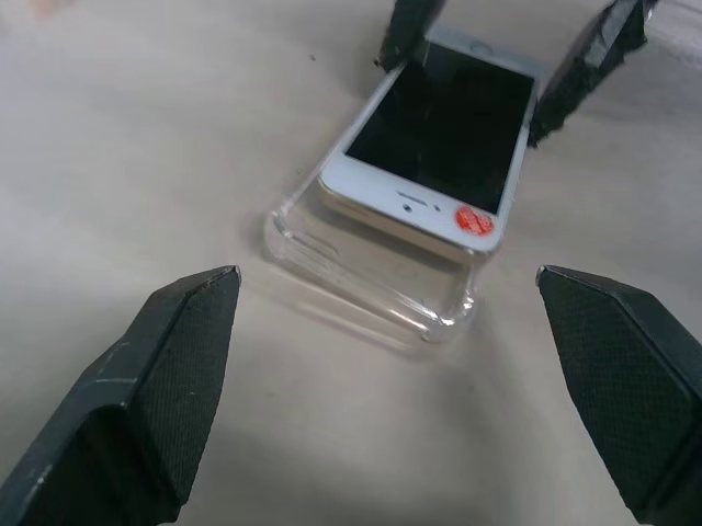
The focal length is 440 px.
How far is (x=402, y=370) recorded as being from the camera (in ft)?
0.360

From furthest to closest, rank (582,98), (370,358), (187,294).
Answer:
(582,98) → (370,358) → (187,294)

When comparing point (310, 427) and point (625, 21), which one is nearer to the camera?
point (310, 427)

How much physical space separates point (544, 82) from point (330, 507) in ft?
0.587

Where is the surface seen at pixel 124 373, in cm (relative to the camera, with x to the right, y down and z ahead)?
(-3.1, 1.5, 5.9)

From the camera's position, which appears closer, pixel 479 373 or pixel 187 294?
pixel 187 294

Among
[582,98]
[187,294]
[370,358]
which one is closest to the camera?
[187,294]

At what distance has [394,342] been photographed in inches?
4.50

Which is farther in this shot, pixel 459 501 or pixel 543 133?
pixel 543 133

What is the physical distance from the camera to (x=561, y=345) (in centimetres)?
9.1

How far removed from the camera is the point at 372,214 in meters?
0.125

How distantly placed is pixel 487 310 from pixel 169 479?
0.300 ft

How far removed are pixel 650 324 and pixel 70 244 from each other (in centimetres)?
12.9

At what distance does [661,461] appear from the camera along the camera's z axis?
0.204 feet

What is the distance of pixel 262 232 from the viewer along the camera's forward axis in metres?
0.127

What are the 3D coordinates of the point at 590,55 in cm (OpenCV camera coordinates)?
(7.9, -6.9, 14.0)

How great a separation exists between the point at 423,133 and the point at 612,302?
9.4 centimetres

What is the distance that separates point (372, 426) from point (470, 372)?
0.099 ft

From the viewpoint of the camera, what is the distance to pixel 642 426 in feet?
0.215

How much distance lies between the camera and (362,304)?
12.0 centimetres

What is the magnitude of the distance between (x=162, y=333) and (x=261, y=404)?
0.130 ft

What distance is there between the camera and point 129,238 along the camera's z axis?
0.117 meters

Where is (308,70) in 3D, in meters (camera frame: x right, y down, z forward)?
(-0.018, -0.080, 0.178)
